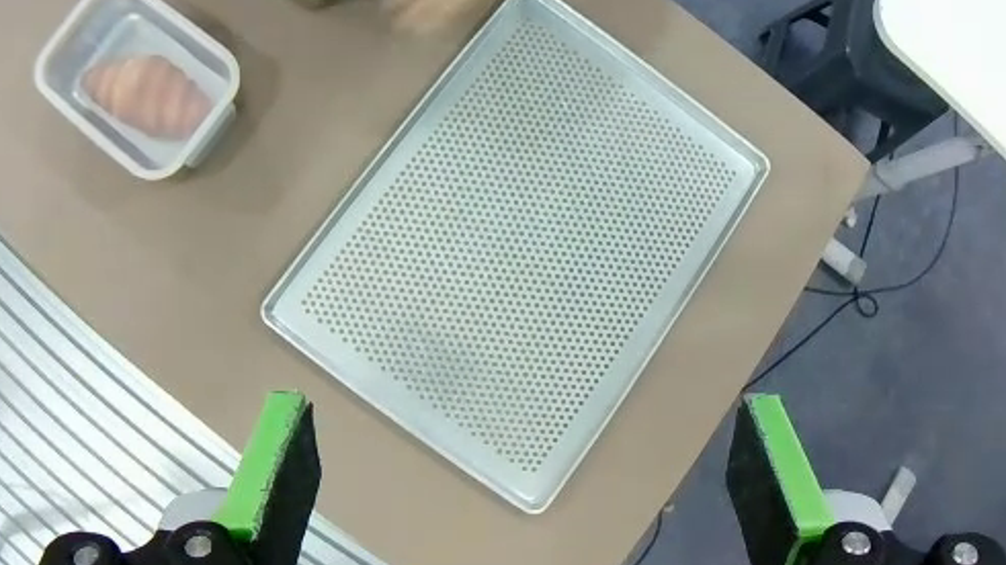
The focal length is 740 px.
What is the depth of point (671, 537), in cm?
154.2
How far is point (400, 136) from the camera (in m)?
0.665
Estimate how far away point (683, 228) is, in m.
0.693
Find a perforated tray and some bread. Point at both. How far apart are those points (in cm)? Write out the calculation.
Perforated tray: pixel (492, 287), depth ≈ 65.9 cm
Bread: pixel (146, 93), depth ≈ 60.1 cm
Offset across the image ≈ 35.5 cm
Depth offset = 65.9 − 60.1 = 5.8 cm
Straight-line distance = √(offset across the image² + depth offset²) = √(35.5² + 5.8²) = 36.0 cm
